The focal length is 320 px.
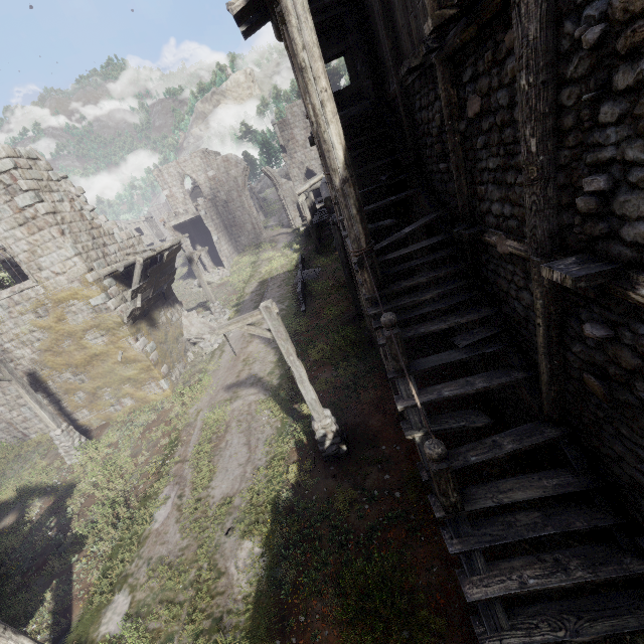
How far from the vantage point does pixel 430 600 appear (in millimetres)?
5605

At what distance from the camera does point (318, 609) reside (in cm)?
613

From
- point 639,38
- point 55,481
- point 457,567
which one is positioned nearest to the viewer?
point 639,38

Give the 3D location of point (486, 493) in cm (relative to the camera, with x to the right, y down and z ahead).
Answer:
(248, 259, 486)

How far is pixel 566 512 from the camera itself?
4.57 metres

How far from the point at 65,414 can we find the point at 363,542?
619 inches

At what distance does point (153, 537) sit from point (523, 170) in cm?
1148

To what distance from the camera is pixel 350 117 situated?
9438 millimetres

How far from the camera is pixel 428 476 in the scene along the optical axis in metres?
5.20

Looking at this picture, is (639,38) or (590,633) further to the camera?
(590,633)

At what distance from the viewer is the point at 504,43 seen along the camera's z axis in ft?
12.3

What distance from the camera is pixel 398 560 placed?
6340mm

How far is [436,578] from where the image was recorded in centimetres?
586

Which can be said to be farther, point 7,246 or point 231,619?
point 7,246

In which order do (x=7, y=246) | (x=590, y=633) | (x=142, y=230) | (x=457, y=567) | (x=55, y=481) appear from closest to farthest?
1. (x=590, y=633)
2. (x=457, y=567)
3. (x=7, y=246)
4. (x=55, y=481)
5. (x=142, y=230)

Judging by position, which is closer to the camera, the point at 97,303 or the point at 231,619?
the point at 231,619

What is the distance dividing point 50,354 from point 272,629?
14306 millimetres

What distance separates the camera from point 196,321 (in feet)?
64.6

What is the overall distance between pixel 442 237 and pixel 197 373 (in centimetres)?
1357

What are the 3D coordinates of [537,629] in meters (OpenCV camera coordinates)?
(2.76, 3.93, 4.12)

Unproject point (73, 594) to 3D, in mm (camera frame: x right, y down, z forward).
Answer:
(-6626, 7271, 8602)

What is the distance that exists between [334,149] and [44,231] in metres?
12.6

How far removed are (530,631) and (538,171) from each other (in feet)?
18.6
